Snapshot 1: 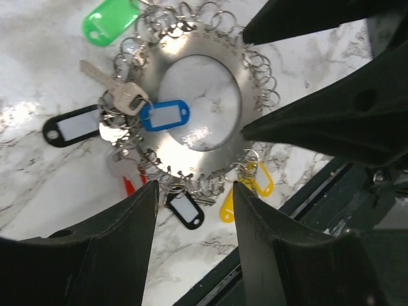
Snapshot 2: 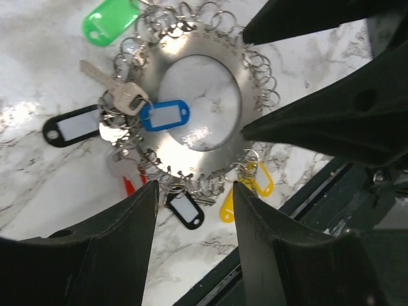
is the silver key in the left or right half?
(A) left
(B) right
A
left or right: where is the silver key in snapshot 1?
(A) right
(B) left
B
